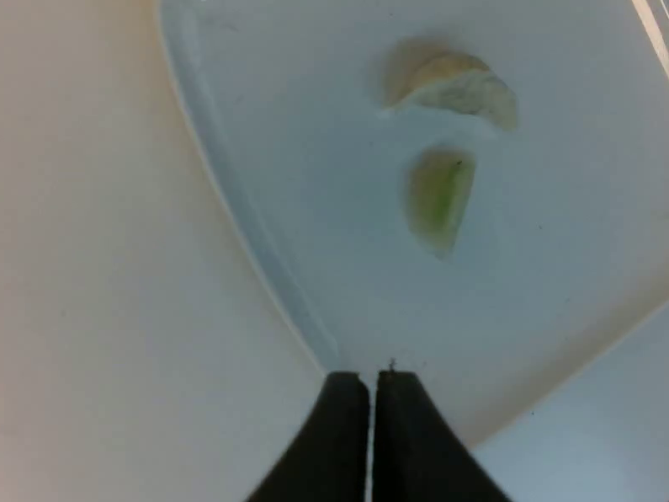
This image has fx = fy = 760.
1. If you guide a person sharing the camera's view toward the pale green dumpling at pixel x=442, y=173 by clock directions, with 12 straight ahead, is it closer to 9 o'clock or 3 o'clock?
3 o'clock
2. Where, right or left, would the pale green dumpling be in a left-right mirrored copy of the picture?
left
